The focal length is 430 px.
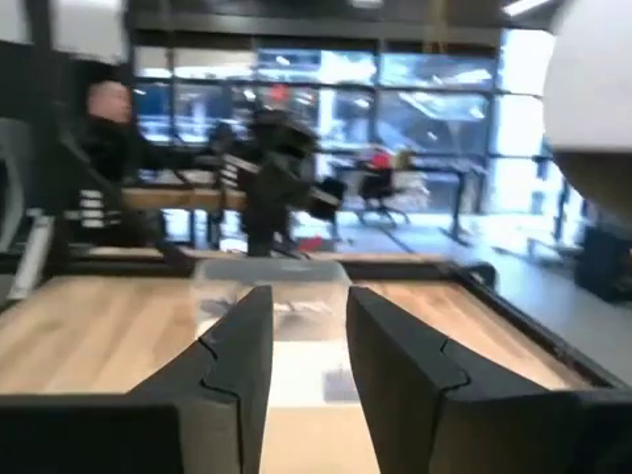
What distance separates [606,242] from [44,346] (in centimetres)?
367.6

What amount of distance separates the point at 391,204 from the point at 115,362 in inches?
170.71

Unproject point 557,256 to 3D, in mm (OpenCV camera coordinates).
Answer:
(2218, 177, 4150)

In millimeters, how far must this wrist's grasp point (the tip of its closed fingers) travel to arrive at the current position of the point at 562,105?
259

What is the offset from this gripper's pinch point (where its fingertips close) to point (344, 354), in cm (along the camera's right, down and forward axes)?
(2.7, 10.0, 32.6)

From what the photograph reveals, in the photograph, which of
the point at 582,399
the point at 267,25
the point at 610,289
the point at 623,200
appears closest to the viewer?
the point at 582,399

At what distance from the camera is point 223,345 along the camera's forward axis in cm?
7.1

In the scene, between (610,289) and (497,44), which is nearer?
(610,289)

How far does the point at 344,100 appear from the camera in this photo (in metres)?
4.47

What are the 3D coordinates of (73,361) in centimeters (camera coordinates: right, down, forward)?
(-27.3, 14.0, 45.6)

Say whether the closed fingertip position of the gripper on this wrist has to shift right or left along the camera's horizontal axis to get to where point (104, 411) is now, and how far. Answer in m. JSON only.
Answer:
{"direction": "left", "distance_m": 0.017}

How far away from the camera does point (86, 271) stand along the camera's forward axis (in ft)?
2.37

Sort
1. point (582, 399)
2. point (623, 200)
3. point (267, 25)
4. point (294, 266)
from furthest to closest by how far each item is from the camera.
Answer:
point (267, 25) > point (294, 266) > point (623, 200) > point (582, 399)

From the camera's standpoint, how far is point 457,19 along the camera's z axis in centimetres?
442.3

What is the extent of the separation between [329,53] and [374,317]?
468.5 centimetres

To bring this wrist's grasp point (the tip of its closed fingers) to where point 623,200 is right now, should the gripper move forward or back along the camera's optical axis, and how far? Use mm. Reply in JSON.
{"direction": "forward", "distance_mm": 166}

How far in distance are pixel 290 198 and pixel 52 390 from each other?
0.35 m

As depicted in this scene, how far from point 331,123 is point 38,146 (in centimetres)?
402.7

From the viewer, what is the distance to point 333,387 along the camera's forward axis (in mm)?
426

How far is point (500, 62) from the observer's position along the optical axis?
456.0 cm

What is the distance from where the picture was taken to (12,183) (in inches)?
27.50

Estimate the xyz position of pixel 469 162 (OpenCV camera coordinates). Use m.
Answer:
(1.610, -0.788, 4.691)

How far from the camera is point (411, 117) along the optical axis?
4.57 meters

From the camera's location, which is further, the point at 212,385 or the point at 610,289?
the point at 610,289

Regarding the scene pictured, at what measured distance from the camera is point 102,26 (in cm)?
350.6

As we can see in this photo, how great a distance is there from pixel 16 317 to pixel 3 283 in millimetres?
166

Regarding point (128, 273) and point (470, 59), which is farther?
point (470, 59)
